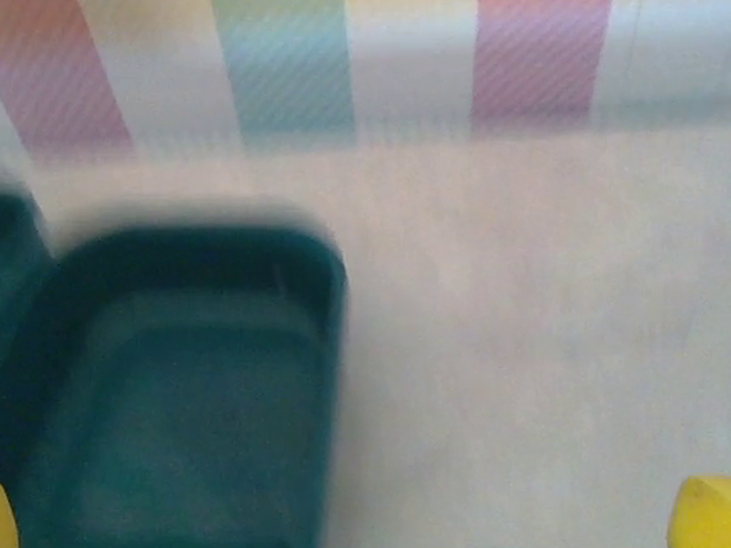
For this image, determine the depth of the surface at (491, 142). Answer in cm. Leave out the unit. 46.8
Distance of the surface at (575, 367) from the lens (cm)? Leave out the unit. 34.5
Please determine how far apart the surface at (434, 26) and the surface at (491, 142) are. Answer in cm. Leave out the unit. 8.9
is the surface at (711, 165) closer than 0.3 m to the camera nope
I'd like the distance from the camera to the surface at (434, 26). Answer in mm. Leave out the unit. 450
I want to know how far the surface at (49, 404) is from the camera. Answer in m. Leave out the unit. 0.321
